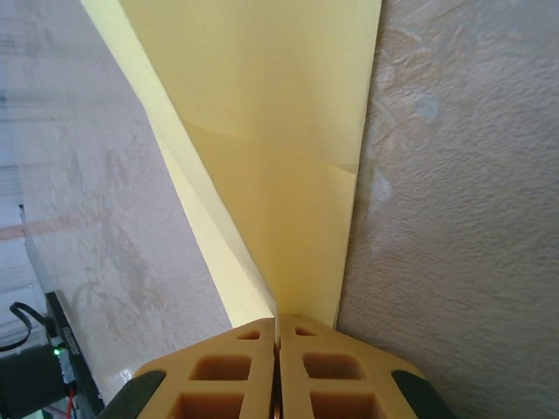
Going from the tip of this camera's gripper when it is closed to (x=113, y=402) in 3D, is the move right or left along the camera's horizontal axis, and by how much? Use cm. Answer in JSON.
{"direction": "left", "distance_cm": 2.7}

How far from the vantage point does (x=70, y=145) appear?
243 mm

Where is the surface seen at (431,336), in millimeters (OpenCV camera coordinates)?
(29, 24, 65)

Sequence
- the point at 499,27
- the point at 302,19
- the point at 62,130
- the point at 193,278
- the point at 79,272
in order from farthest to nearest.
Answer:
1. the point at 79,272
2. the point at 62,130
3. the point at 193,278
4. the point at 302,19
5. the point at 499,27

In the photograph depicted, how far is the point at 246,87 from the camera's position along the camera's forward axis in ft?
0.26

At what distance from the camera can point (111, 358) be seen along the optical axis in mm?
270

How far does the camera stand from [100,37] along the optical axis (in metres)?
0.16

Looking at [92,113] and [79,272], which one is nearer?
[92,113]

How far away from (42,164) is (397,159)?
0.38m

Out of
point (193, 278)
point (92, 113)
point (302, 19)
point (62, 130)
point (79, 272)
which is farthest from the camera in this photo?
point (79, 272)

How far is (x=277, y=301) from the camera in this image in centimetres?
8.8

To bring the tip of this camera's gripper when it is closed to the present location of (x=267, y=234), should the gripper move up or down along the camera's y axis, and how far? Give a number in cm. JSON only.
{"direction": "up", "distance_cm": 2.7}

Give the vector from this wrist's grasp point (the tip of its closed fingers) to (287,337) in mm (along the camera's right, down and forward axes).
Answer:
(2, -5, -17)

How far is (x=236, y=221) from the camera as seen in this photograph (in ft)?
0.29

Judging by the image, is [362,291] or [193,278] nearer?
[362,291]

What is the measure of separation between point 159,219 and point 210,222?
0.04 meters

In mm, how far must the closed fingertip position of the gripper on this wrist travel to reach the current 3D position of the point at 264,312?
10

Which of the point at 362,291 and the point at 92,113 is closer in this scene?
the point at 362,291

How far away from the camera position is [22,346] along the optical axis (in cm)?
39.7

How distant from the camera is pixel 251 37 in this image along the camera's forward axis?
0.08 meters

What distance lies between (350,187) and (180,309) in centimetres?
11.0

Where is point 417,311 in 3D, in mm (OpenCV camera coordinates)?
(27, 20, 66)

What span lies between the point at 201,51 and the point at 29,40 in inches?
11.31

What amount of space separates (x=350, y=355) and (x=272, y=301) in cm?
2.6

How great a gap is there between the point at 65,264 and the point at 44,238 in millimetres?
105

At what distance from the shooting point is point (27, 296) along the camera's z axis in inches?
25.53

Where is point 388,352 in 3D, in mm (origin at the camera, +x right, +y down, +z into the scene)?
(24, 31, 73)
